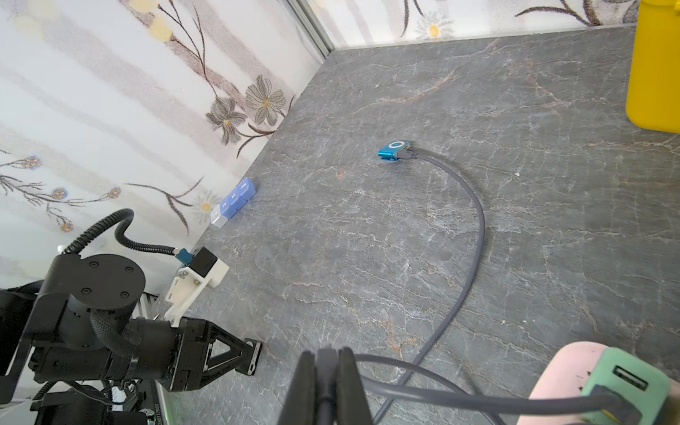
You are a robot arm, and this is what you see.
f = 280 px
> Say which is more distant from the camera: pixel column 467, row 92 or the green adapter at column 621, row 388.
pixel column 467, row 92
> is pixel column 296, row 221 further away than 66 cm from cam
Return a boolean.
false
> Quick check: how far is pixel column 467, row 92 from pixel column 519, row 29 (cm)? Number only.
13.2
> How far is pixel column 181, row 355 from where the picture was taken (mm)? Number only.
291
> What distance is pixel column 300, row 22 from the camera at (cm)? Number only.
69.9
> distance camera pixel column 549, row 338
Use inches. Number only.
9.6
